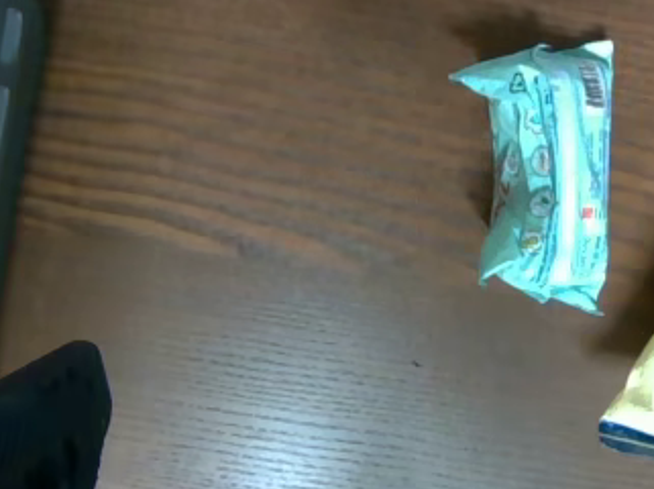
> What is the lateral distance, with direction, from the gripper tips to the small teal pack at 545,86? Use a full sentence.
Relative to the jaws, the side-to-side position of the small teal pack at 545,86 is 0.053 metres right.
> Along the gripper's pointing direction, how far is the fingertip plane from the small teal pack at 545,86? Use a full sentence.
The approach depth from the fingertips to the small teal pack at 545,86 is about 0.193 metres.
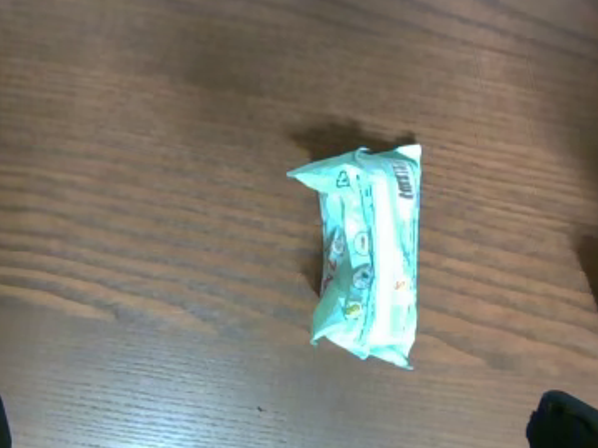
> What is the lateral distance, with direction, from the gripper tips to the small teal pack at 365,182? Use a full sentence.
Relative to the jaws, the side-to-side position of the small teal pack at 365,182 is 0.053 metres right.
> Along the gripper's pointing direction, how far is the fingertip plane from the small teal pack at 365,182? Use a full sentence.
The approach depth from the fingertips to the small teal pack at 365,182 is about 0.193 metres.
